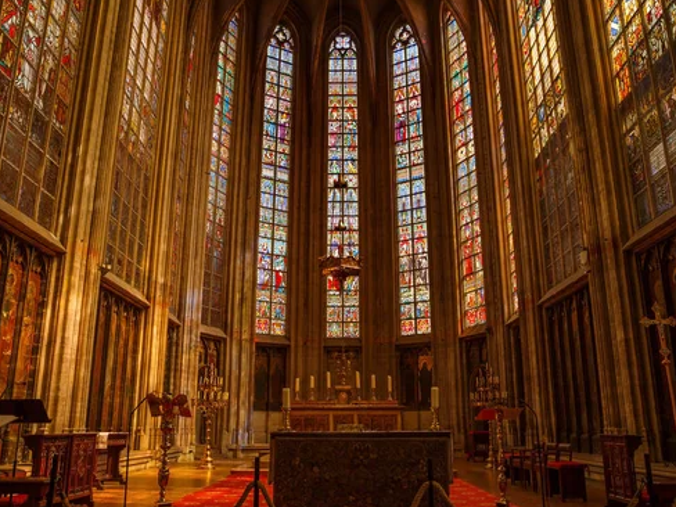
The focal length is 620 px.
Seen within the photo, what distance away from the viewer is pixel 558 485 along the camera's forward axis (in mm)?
10433

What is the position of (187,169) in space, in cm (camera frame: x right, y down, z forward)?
(-513, -286, 2113)

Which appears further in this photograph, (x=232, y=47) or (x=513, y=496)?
(x=232, y=47)

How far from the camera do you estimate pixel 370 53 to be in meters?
27.3

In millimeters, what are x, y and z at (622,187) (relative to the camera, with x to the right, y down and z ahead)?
(5795, -1339, 12570)

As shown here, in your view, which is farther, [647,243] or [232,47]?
[232,47]

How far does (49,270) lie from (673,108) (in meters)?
12.0

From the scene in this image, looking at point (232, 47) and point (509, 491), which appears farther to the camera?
point (232, 47)

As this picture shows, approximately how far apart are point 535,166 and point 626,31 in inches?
226

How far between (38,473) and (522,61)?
1699 cm

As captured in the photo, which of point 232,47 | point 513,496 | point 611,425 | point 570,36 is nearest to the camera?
point 513,496

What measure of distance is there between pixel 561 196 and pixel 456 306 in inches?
339

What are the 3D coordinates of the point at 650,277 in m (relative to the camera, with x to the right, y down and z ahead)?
(5.87, 0.46, 11.59)

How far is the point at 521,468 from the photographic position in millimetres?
11573

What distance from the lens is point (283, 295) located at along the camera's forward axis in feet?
82.2

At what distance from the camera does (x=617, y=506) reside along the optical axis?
8538mm

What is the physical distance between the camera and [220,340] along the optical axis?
22.8 m

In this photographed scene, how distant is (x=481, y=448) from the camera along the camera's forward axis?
764 inches

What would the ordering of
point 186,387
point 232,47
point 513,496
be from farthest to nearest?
point 232,47 → point 186,387 → point 513,496

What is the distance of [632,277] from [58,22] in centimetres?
1252

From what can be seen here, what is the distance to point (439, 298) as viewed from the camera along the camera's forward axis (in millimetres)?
24054

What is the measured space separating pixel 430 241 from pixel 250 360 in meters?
8.51

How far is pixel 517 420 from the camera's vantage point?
17.9 meters
